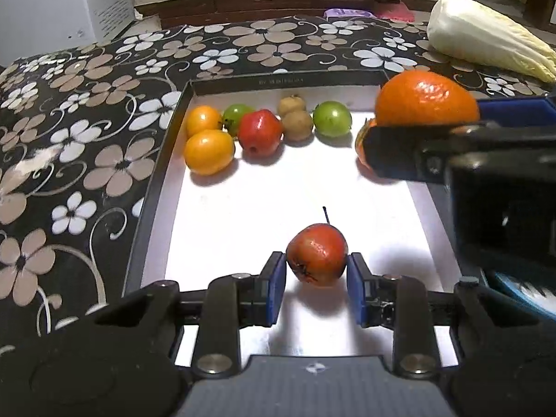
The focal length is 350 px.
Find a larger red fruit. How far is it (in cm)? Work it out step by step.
Location: (316, 254)
Opposite edges: (297, 277), (341, 233)
Apparent size = √((341 - 297)² + (277 - 233)²) = 62 px
Real size ≈ 2.9 cm
Distance = focal length × real size / apparent size = 350 × 2.9 / 62 = 16.4 cm
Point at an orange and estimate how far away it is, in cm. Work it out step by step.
Location: (208, 152)
Opposite edges: (209, 129), (209, 175)
Apparent size = 175 - 129 = 46 px
Real size ≈ 3.3 cm
Distance = focal length × real size / apparent size = 350 × 3.3 / 46 = 25.1 cm
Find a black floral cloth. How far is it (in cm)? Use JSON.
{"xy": [52, 158], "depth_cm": 26.9}
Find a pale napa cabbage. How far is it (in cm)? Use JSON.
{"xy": [468, 31], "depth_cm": 37.6}
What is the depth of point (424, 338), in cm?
6.8
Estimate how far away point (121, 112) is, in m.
0.321
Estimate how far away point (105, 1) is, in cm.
142.3
